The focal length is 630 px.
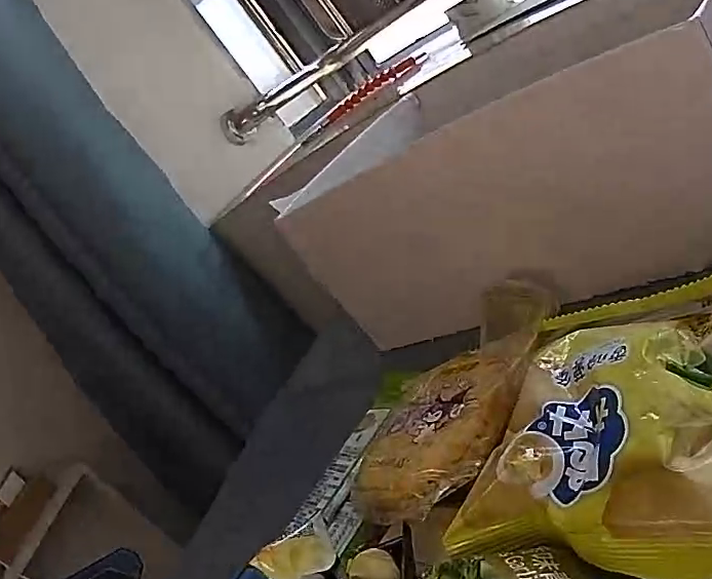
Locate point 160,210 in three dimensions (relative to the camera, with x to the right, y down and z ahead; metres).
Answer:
(-0.255, -0.104, 0.785)

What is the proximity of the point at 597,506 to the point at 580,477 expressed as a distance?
12 mm

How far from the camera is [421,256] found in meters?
0.366

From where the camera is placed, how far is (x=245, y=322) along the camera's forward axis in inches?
32.53

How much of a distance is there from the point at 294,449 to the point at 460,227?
0.189m

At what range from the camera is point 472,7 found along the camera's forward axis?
78.1 cm

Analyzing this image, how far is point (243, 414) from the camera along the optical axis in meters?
0.849

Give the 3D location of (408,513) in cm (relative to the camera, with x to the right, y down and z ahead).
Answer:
(1.8, 8.4, 22.6)

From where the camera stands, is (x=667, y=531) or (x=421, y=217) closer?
(x=667, y=531)

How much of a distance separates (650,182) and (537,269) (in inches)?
3.36

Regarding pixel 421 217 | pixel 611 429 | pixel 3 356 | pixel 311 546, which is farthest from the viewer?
pixel 3 356

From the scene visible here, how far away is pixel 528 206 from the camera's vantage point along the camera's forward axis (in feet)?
1.003

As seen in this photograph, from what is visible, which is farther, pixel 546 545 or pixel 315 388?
pixel 315 388

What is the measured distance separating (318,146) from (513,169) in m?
0.467

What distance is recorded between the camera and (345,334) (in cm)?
52.4

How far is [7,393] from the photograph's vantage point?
1.013 meters

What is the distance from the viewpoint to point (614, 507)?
15.1 centimetres

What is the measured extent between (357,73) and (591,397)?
1.176 metres

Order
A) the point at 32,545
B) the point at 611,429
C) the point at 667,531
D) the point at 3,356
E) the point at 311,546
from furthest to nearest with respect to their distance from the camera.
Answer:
the point at 3,356 → the point at 32,545 → the point at 311,546 → the point at 611,429 → the point at 667,531

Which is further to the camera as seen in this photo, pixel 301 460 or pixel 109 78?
pixel 109 78

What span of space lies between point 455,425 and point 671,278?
0.139 meters

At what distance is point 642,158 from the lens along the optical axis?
25.6 cm

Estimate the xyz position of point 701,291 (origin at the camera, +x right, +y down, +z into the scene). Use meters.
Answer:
(0.120, -0.002, 0.198)
